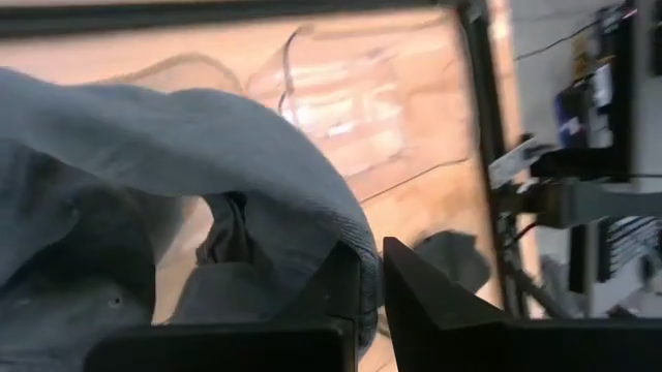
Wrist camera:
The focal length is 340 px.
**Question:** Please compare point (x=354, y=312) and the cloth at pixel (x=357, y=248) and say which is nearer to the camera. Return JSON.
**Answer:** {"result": "point (x=354, y=312)"}

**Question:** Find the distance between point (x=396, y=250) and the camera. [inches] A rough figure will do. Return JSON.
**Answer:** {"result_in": 4}

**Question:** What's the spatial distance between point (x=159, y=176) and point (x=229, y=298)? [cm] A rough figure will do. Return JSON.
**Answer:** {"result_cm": 6}

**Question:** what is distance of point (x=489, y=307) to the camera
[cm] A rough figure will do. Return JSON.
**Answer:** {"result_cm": 6}

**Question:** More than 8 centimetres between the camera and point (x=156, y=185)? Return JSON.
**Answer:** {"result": true}

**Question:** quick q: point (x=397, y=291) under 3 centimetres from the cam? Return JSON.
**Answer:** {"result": false}

